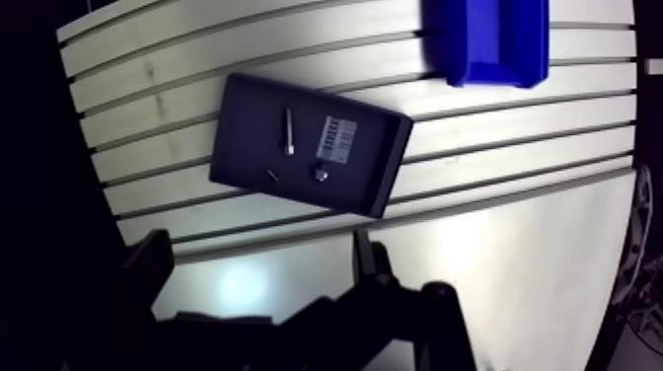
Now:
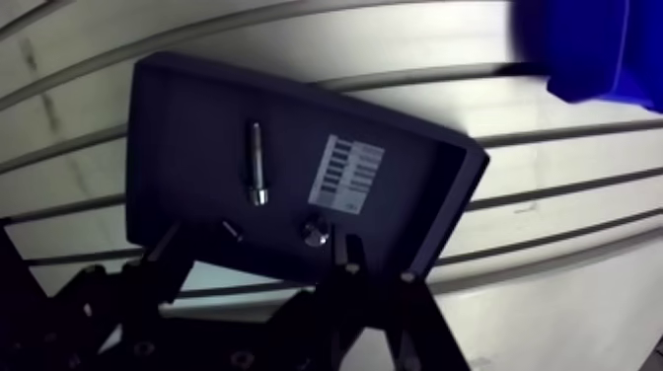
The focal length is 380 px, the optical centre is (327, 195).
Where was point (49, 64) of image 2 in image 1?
[163, 76]
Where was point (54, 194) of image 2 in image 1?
[153, 160]
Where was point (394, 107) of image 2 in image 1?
[362, 100]
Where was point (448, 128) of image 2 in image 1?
[393, 111]
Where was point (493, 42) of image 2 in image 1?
[414, 61]
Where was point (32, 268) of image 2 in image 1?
[118, 222]
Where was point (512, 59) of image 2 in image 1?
[425, 69]
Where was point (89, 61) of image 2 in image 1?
[189, 76]
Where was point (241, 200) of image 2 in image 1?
[278, 155]
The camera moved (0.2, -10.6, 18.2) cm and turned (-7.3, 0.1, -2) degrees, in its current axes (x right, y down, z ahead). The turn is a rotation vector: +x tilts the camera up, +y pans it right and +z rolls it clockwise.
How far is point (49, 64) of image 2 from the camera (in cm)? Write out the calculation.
Match in image 1: (163, 76)
Lens distortion: too large to triangulate
Estimated depth ≈ 19.4 cm
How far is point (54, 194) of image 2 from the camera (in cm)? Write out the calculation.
Match in image 1: (153, 160)
Lens distortion: too large to triangulate
Estimated depth ≈ 24.6 cm
